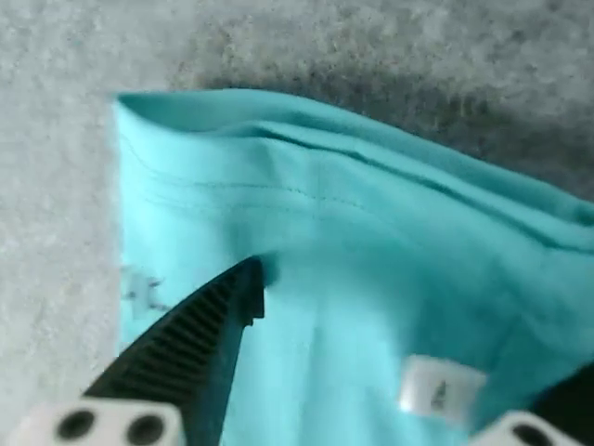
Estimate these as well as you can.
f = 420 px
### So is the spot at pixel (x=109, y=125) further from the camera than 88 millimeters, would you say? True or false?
True.

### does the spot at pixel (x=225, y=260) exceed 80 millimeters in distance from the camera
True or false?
True.

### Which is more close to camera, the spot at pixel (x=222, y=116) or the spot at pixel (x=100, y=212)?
The spot at pixel (x=222, y=116).

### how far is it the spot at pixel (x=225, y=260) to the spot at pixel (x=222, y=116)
47 millimeters.

